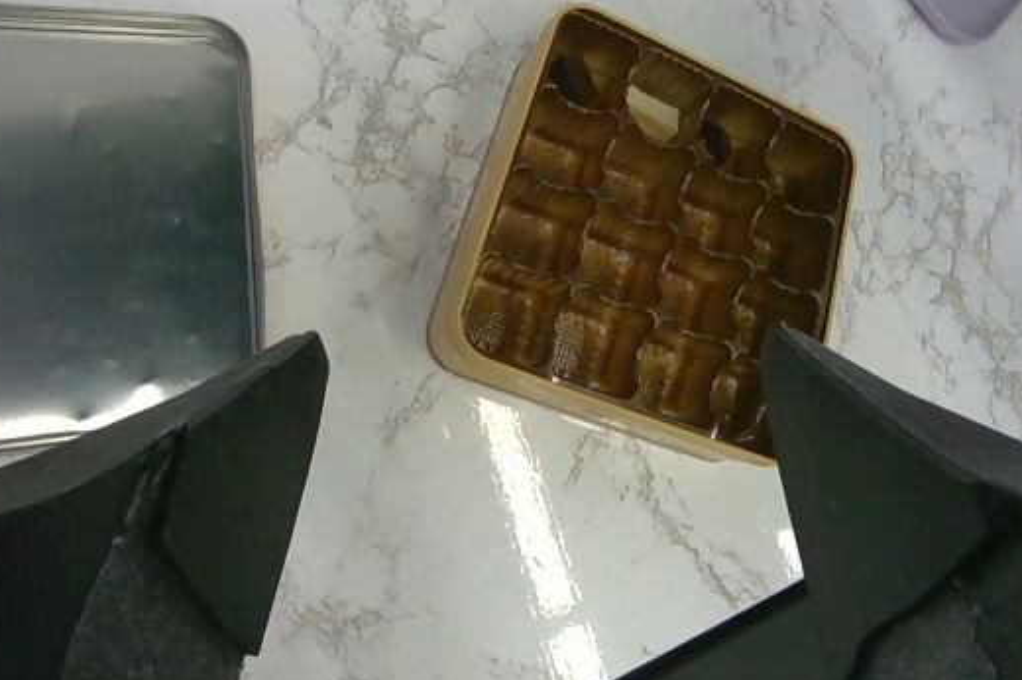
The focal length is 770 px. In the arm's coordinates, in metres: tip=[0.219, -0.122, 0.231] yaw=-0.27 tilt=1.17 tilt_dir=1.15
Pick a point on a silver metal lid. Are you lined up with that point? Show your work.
Silver metal lid: at (75, 230)
Spot straight below the gripper: (382, 413)
Gap right in the image ≈ -0.133 m
Gap up in the image ≈ 0.073 m
Image right, in the arm's axes = (cos(yaw), sin(yaw)) = (cos(-0.27), sin(-0.27)) = (0.964, -0.267)
Image up, in the arm's axes = (-sin(yaw), cos(yaw)) = (0.267, 0.964)
Move = gap right × image right + gap up × image up = -0.133 × (0.964, -0.267) + 0.073 × (0.267, 0.964) = (-0.109, 0.106) m
Target = tip + move = (0.219, -0.122) + (-0.109, 0.106) = (0.110, -0.016) m
Distance to move = √((-0.109)² + 0.106²) = 0.152 m
Lined up (within 0.02 m)? 0.152 ≥ 0.02, so no
